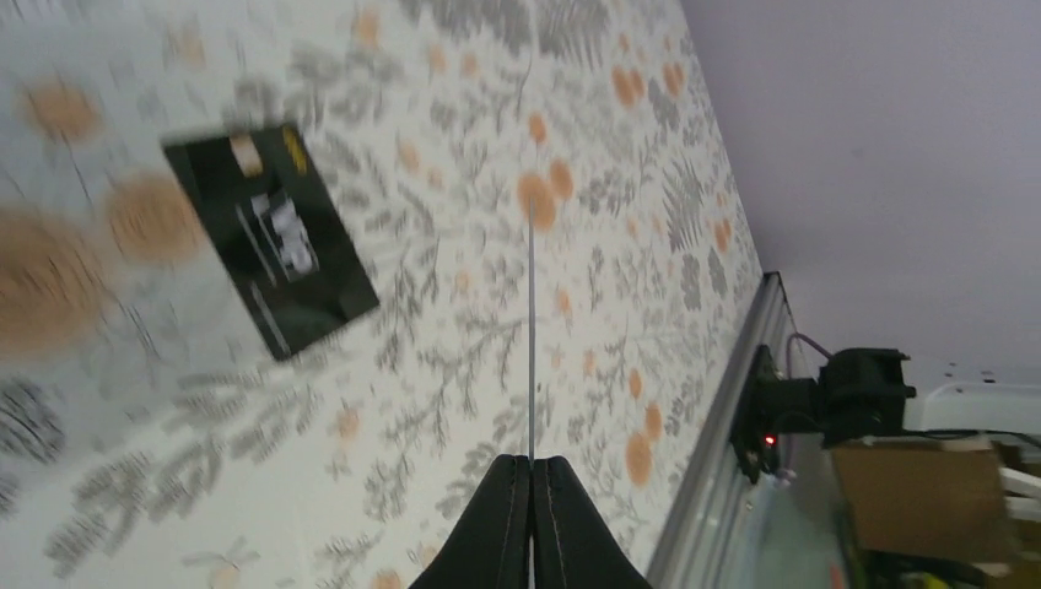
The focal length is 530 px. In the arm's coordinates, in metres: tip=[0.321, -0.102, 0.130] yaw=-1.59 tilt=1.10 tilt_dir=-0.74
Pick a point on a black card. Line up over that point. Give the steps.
Black card: pixel (247, 174)
Where the gripper would land: (223, 472)
Offset right in the picture ≈ -0.009 m, ignoring height (the point only appears right of the landing spot because of the viewpoint)
Offset up in the picture ≈ 0.105 m
Picture right, in the arm's axes = (cos(yaw), sin(yaw)) = (cos(-1.59), sin(-1.59)) = (-0.019, -1.000)
Picture up, in the arm's axes = (-sin(yaw), cos(yaw)) = (1.000, -0.019)
Move = offset right × picture right + offset up × picture up = -0.009 × (-0.019, -1.000) + 0.105 × (1.000, -0.019) = (0.105, 0.007) m
Target = tip + move = (0.321, -0.102) + (0.105, 0.007) = (0.426, -0.095) m
Distance to move = √(0.105² + 0.007²) = 0.105 m
Already lined up (within 0.02 m)? 0.105 ≥ 0.02, so no
